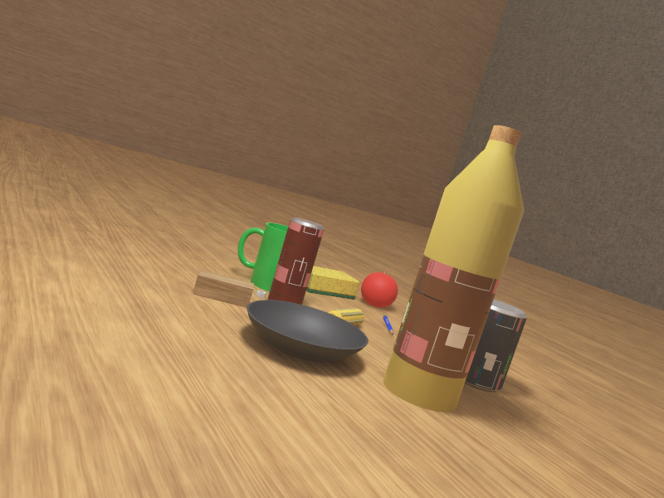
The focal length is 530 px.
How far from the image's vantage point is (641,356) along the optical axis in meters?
1.312

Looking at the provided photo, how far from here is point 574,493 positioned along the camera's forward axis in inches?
18.73

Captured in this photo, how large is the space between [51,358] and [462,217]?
40.4cm

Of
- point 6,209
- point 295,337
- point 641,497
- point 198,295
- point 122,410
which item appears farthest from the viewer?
point 6,209

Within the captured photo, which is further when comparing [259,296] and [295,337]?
[259,296]

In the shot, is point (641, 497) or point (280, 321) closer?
point (641, 497)

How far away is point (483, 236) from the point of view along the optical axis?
1.778 ft

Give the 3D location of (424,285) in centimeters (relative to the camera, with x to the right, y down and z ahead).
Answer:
(10.0, 4.0, 57.1)

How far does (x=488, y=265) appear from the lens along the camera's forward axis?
1.799ft

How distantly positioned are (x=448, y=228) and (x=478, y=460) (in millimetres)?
228

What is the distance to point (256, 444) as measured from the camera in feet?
1.314

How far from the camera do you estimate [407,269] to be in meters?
1.625

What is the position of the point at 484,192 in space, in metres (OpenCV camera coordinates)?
(0.156, -0.057, 0.540)

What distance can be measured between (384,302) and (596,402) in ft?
1.210

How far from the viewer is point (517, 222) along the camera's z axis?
0.556 m

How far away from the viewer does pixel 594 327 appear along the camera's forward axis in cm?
158.0

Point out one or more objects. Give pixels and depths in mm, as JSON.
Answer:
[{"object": "bottle", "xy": [458, 278], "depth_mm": 549}, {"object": "block", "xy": [223, 288], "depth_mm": 730}, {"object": "sponge", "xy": [332, 283], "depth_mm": 956}, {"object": "can", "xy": [296, 261], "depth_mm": 771}]

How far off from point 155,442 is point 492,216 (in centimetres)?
37.4
